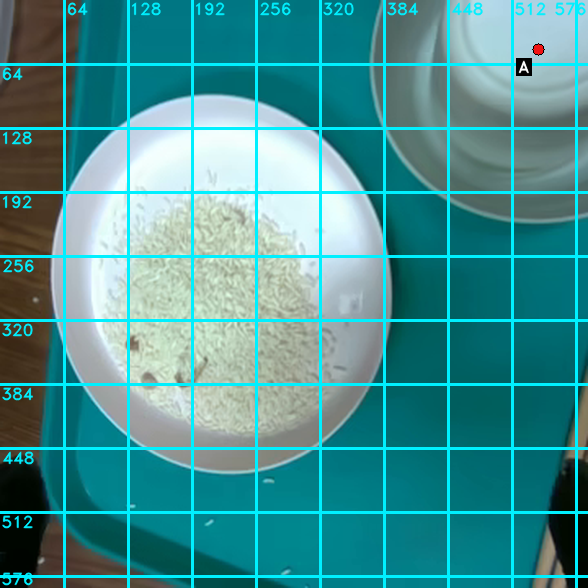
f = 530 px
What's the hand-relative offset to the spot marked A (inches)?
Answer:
The fingertips need to go 2.7 inches to the right, 2.8 inches up and 3.7 inches forward.
